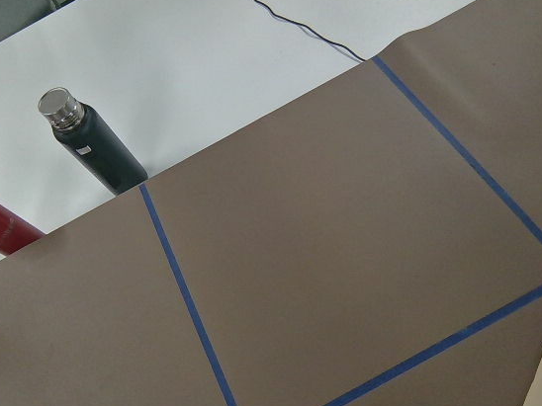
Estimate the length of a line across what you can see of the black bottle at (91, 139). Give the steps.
Physical span ~ 6.5 cm
Edge pixels: (75, 156), (106, 126)
Apparent span = sqrt((106 - 75)**2 + (156 - 126)**2) = 43 px
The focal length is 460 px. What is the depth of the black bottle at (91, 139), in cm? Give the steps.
Depth = focal length * physical span / apparent span = 460 * 6.5 / 43 = 69.5 cm
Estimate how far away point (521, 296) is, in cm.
50.1
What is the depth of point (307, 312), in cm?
54.8
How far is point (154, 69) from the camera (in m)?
0.941
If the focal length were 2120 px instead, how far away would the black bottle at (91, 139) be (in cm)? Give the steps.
Depth = focal length * physical span / apparent span = 2120 * 6.5 / 43 = 320.5 cm
